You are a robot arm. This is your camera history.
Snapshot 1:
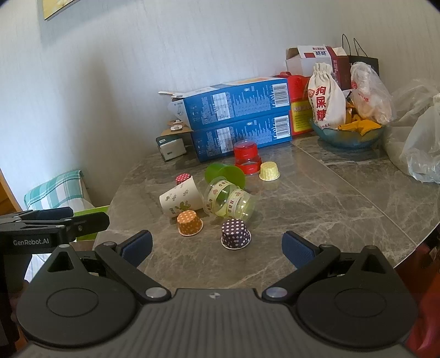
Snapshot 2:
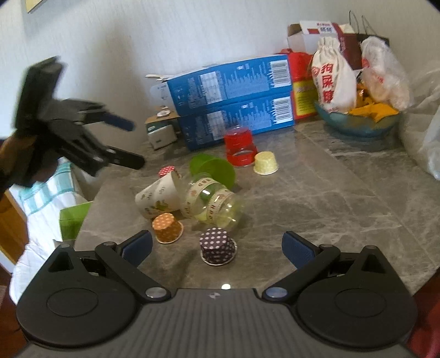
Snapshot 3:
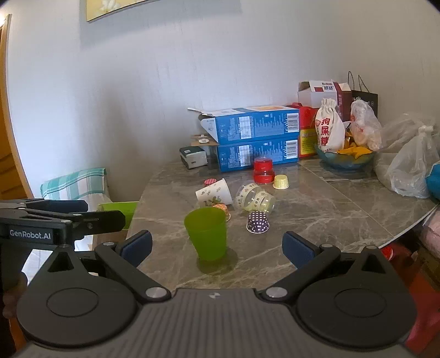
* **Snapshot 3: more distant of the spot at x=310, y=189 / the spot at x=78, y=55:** The spot at x=78, y=55
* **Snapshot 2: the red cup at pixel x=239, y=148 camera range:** 40.1 centimetres
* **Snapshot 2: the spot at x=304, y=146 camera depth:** 42.8 centimetres
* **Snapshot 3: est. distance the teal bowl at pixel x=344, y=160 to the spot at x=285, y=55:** 60.9 centimetres
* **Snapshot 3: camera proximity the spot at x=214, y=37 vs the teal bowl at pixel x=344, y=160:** The teal bowl at pixel x=344, y=160
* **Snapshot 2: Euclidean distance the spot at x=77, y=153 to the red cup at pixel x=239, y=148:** 30.0 centimetres
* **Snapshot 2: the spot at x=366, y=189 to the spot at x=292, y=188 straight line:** 13.1 centimetres
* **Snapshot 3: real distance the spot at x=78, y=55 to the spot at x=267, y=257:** 112.5 centimetres
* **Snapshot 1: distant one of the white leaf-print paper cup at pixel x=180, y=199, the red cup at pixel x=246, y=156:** The red cup
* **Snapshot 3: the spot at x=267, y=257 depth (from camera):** 34.6 centimetres
